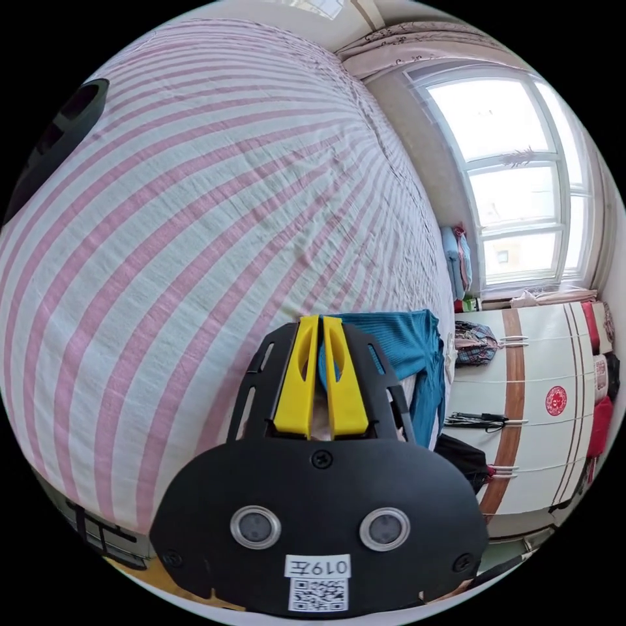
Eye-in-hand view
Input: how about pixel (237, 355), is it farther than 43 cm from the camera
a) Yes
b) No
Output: b
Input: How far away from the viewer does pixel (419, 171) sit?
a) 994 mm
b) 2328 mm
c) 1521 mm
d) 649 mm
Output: c
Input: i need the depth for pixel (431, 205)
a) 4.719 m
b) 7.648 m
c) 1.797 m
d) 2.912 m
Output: c
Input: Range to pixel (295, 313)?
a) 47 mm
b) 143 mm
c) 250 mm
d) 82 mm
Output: c
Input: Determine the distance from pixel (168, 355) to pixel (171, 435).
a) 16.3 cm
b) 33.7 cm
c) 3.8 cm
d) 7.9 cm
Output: d
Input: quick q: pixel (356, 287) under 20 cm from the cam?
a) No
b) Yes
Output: a
